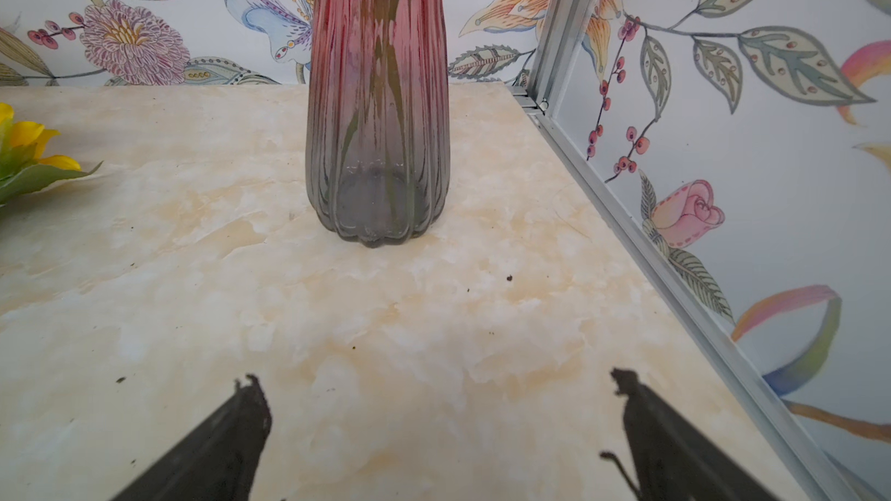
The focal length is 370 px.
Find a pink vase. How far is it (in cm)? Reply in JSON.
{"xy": [376, 147], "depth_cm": 21.8}
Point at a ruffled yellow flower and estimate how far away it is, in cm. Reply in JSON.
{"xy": [23, 138], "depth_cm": 24.4}
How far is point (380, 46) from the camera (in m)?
0.187
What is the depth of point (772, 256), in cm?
26.7
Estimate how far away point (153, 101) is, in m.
0.356
